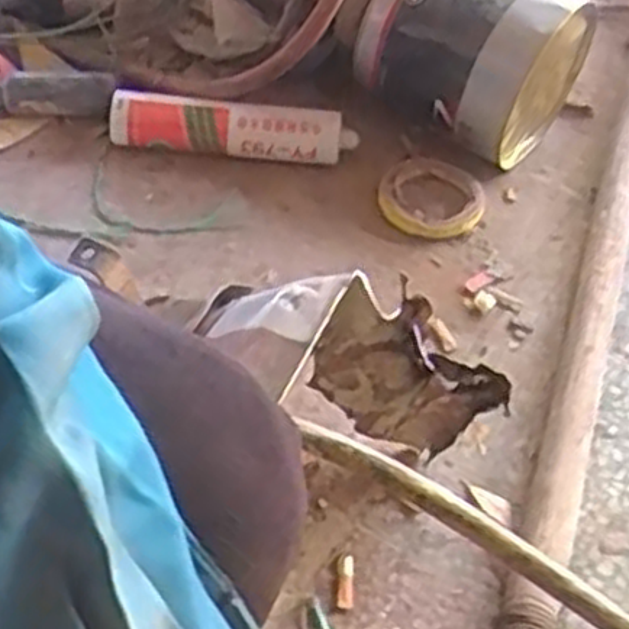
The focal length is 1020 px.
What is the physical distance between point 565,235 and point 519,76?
148 millimetres

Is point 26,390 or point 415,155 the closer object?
point 26,390

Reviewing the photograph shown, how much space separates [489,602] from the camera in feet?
2.21

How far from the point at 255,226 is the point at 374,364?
233mm

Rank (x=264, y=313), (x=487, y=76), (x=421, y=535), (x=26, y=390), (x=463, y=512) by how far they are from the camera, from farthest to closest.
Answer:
(x=487, y=76) > (x=421, y=535) > (x=264, y=313) > (x=463, y=512) > (x=26, y=390)

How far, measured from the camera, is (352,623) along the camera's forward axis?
25.91 inches

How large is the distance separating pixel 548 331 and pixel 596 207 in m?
0.15

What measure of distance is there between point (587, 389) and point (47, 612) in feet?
1.85

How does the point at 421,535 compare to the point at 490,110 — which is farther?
the point at 490,110

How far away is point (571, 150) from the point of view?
97.4cm

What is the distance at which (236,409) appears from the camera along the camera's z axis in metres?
0.35

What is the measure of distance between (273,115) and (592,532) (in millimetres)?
447

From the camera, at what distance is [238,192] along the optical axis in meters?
0.90

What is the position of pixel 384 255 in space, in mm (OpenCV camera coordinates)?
(60, -50, 871)

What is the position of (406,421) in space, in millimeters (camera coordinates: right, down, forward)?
(64, 74, 711)

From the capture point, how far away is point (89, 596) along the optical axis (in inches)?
9.94

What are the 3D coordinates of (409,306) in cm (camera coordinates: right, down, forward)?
(6.3, -0.5, 67.2)

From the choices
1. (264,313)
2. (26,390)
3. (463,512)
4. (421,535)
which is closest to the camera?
(26,390)

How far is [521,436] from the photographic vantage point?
757 millimetres

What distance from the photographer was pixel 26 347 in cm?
24.5

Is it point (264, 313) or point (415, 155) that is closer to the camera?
point (264, 313)

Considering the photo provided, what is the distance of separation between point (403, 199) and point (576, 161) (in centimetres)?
17.7

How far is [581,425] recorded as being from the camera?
73.1cm
